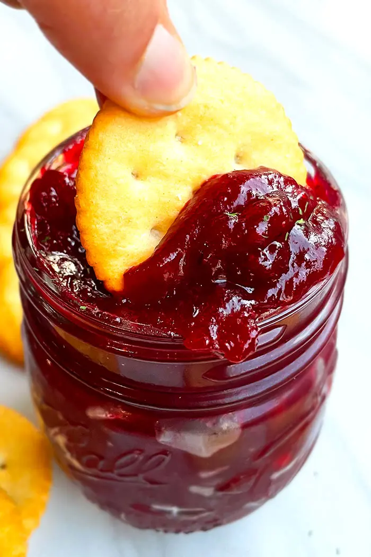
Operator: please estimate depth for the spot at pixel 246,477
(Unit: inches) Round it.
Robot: Approximately 9 in.
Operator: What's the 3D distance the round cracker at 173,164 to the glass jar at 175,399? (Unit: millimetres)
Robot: Approximately 49 mm.
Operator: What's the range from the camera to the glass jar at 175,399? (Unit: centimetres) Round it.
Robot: Approximately 20 cm.
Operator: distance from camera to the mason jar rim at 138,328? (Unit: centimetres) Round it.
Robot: Approximately 19 cm.
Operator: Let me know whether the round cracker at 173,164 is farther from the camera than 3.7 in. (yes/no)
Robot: Yes.
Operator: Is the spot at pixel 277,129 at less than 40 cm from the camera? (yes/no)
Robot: Yes.
